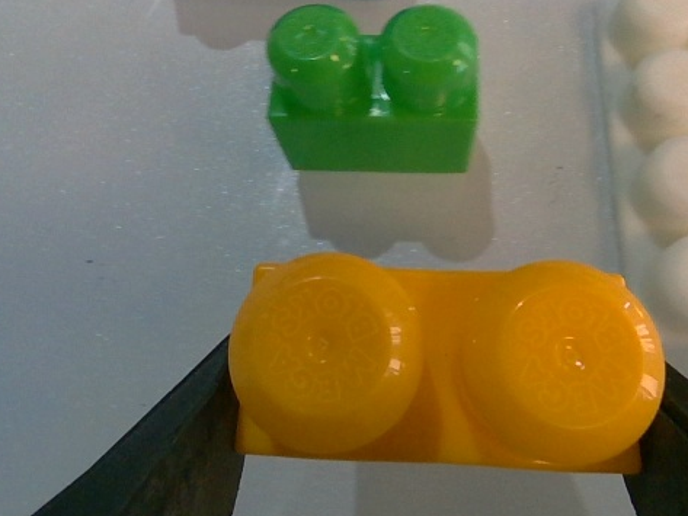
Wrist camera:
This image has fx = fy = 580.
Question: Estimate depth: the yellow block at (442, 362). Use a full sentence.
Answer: The depth of the yellow block at (442, 362) is 8.3 cm.

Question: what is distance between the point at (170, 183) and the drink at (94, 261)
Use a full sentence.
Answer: This photo doesn't show any drink.

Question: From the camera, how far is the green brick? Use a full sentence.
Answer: The distance from the camera to the green brick comes out to 16.8 cm.

